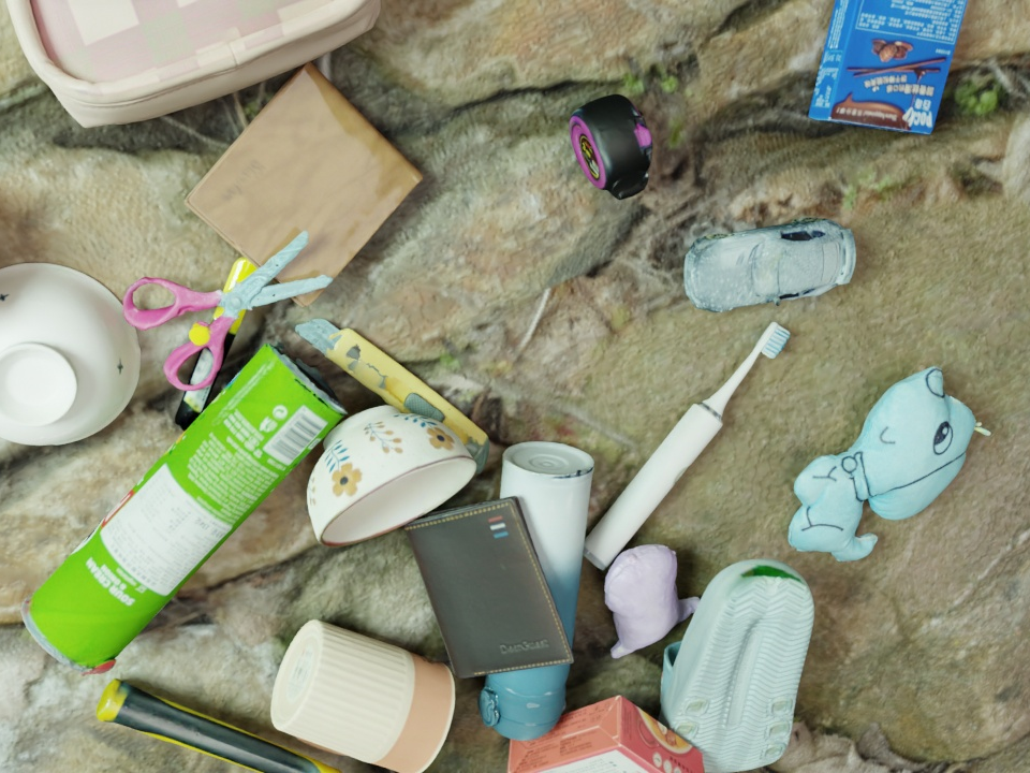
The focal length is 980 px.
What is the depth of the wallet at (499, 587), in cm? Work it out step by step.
Edge pixels: (460, 507), (515, 670)
True size: about 12.0 cm
Apparent size = sqrt((515 - 460)^2 + (670 - 507)^2) = 172 px
Depth = focal length * true size / apparent size = 980 * 12.0 / 172 = 68.4 cm
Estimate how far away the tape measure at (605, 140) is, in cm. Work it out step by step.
Edge pixels: (616, 94), (616, 198)
True size: about 6.6 cm
Apparent size = 198 - 94 = 104 px
Depth = focal length * true size / apparent size = 980 * 6.6 / 104 = 62.2 cm
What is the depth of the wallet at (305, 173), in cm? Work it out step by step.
Edge pixels: (365, 117), (243, 255)
True size: about 11.3 cm
Apparent size = sqrt((365 - 243)^2 + (255 - 117)^2) = 184 px
Depth = focal length * true size / apparent size = 980 * 11.3 / 184 = 60.2 cm
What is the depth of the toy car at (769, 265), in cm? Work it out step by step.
Edge pixels: (683, 280), (855, 250)
True size: about 12.3 cm
Apparent size = sqrt((855 - 683)^2 + (280 - 250)^2) = 175 px
Depth = focal length * true size / apparent size = 980 * 12.3 / 175 = 68.9 cm
